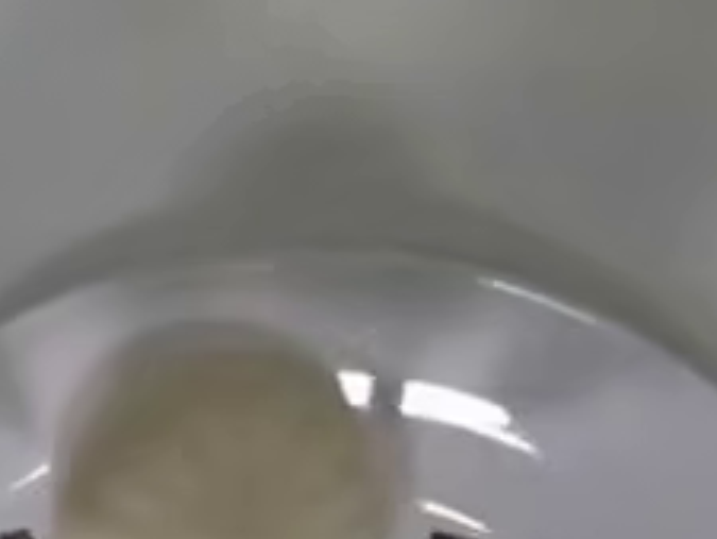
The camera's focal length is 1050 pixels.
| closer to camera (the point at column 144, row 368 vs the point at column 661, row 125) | The point at column 144, row 368 |
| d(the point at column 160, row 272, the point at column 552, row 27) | 5.0 in |
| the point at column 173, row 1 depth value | 11.2 in |
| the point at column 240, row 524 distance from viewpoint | 10.5 in |
